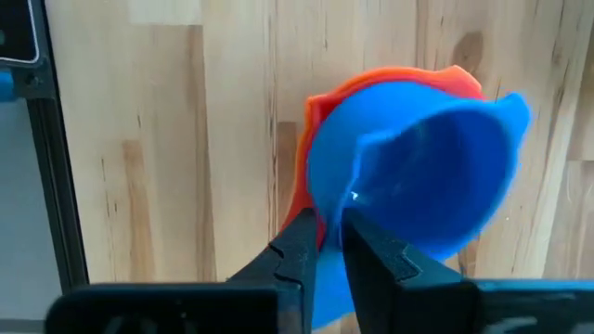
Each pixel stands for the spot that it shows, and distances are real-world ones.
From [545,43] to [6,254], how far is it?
1.239 feet

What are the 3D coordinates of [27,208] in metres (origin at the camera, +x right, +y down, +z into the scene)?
(-0.190, 0.028, 0.207)

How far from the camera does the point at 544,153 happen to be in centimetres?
18.3

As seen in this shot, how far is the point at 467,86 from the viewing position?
12.1 centimetres

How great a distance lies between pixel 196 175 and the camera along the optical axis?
0.196 metres

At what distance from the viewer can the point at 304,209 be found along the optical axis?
103 millimetres

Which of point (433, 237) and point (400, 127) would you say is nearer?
point (400, 127)

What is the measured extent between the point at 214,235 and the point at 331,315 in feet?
0.349

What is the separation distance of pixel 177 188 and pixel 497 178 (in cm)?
17.8

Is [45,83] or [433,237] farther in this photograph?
[45,83]

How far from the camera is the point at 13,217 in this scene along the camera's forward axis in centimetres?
20.9

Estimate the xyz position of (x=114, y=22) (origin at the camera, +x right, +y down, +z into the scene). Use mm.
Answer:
(-112, -87, 179)

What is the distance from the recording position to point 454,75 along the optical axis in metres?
0.123

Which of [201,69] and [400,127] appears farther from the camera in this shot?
[201,69]

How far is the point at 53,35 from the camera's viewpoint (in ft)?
0.596

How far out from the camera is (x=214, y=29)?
0.580 feet

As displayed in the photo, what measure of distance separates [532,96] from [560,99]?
0.64 inches

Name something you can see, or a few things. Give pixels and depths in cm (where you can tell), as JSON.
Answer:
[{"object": "orange cup", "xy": [389, 74]}, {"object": "bowl", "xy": [331, 227], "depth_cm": 9.7}, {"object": "blue measuring cup", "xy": [418, 176], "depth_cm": 14.1}]
